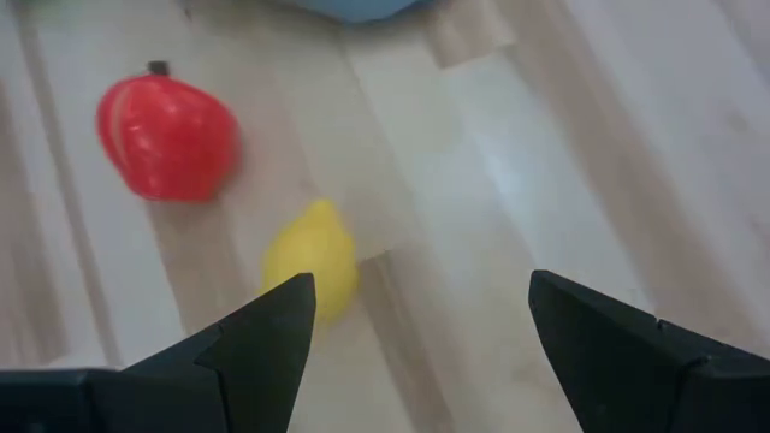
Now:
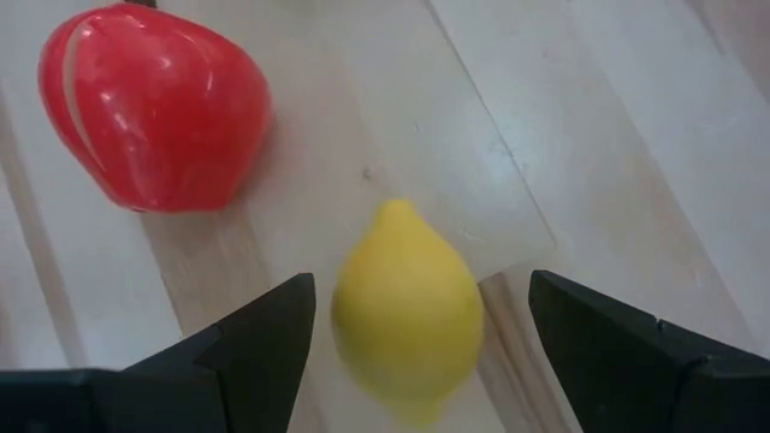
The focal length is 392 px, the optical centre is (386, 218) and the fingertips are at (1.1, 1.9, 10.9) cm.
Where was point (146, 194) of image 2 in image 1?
[156, 188]
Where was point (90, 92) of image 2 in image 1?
[126, 125]
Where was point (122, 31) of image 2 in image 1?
[148, 91]
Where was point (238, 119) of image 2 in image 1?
[216, 144]
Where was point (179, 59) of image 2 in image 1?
[180, 107]
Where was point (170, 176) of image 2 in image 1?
[172, 177]
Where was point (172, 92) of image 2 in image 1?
[175, 126]
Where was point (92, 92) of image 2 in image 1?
[127, 125]
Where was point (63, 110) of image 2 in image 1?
[109, 135]
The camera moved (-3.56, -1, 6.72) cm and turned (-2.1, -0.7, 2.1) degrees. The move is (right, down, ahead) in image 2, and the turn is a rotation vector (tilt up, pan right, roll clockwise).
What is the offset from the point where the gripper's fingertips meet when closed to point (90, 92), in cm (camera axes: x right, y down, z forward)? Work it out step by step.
In image 1: (126, 125)
Lens distortion: small
Corrected for the turn = (126, 125) rotated by (2.1, 0.7, -2.1) degrees = (127, 120)
Shift in x = 127 - 90 = 37 px
Pixels from centre = 127 - 386 = -259 px
Depth = (focal length · move right - pixels from centre · move ahead) / shift = (392 · (-3.56) - (-259) · 6.72) / 37 = (-1395.52 - (-1740.48)) / 37 = 344.96 / 37 = 9.3 cm
Right of the camera = (x - centre x) · depth / focal length = (90 - 386) · 9.3 / 392 = -7.0 cm
Down from the camera = (y - centre y) · depth / focal length = (92 - 218) · 9.3 / 392 = -3.0 cm
Offset = (right, down, depth) - fingertips = (-7.0, -3.0, 9.3) - (1.1, 1.9, 10.9) = (-8.1, -4.9, -1.6) cm
Would the fingertips close on that exact spot? no
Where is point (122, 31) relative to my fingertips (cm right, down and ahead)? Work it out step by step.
In image 1: (148, 91)
Lens distortion: small
Corrected for the turn = (148, 91) rotated by (2.1, 0.7, -2.1) degrees = (147, 85)
Shift in y = 85 - 31 = 54 px
Pixels from centre = 85 - 218 = -133 px
Depth = (focal length · move down - pixels from centre · move ahead) / shift = (392 · (-1) - (-133) · 6.72) / 54 = (-392 - (-893.76)) / 54 = 501.76 / 54 = 9.3 cm
Right of the camera ≈ -6.4 cm
Down from the camera ≈ -4.5 cm
Offset = (right, down, depth) - fingertips = (-6.4, -4.5, 9.3) - (1.1, 1.9, 10.9) = (-7.5, -6.4, -1.6) cm
Would the fingertips close on that exact spot? no
